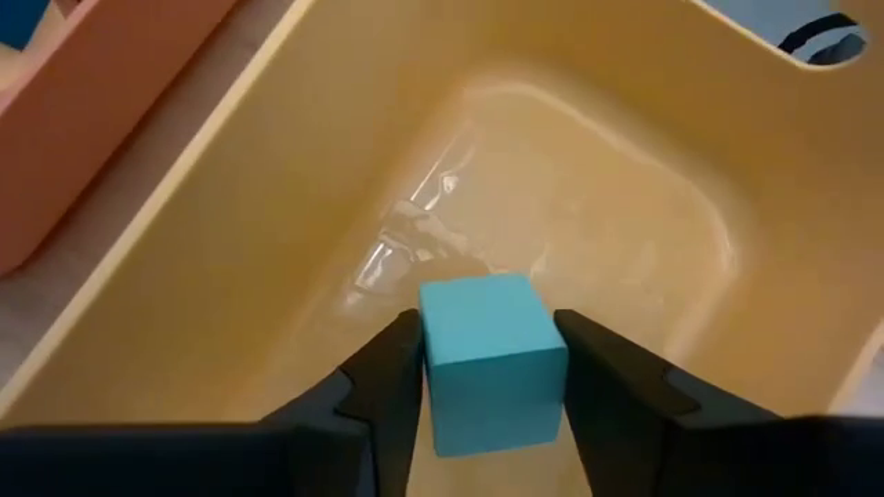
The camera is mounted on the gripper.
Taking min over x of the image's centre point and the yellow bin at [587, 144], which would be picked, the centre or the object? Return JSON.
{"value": "the centre"}
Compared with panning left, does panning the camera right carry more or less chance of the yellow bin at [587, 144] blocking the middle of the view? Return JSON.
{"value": "more"}
